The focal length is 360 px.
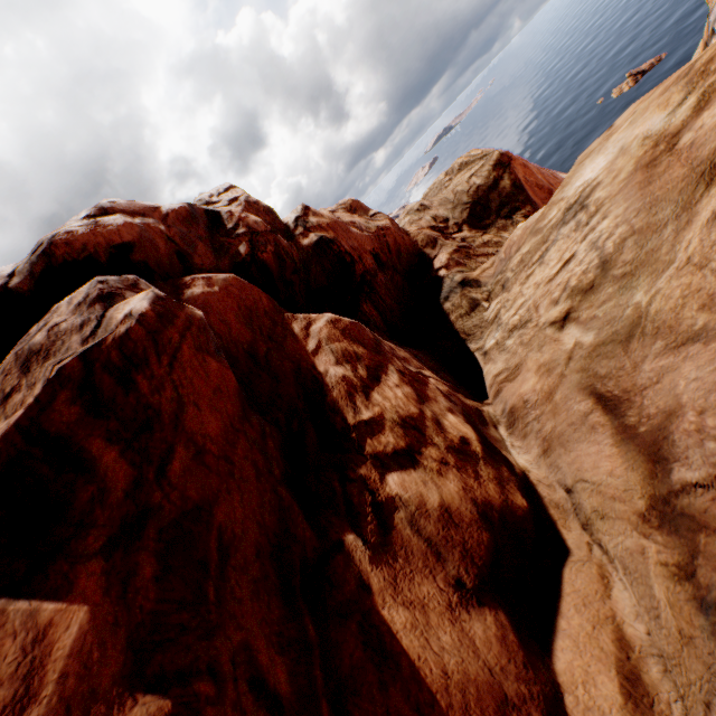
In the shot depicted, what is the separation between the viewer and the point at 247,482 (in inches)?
217

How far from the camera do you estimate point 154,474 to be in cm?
457

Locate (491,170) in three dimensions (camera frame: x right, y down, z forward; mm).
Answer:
(7142, -10011, 19125)

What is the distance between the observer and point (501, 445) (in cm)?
834

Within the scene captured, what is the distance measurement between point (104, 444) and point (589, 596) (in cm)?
688

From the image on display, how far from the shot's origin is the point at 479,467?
6703 millimetres

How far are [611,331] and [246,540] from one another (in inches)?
289

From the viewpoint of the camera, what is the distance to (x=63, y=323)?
223 inches

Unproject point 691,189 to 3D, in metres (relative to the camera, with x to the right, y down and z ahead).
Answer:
(5.81, -2.93, 6.23)

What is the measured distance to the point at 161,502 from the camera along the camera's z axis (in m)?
4.42

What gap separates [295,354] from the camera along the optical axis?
8.76 m

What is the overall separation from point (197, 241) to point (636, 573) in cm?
1236

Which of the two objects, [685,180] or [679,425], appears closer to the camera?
[679,425]

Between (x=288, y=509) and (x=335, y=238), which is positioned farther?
(x=335, y=238)

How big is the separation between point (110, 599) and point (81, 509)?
44.6 inches

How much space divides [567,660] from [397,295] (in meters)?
13.3

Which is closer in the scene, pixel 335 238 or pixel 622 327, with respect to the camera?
pixel 622 327

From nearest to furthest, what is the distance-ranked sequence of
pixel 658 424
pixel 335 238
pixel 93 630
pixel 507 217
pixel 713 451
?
pixel 93 630
pixel 713 451
pixel 658 424
pixel 335 238
pixel 507 217

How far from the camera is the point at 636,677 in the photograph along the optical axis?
435 cm

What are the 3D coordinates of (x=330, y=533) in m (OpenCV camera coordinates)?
(-0.43, 2.72, 5.57)

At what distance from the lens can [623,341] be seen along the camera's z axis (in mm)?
6527

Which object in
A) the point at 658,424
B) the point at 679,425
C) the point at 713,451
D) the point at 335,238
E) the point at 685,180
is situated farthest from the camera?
the point at 335,238

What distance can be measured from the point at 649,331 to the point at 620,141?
589 cm
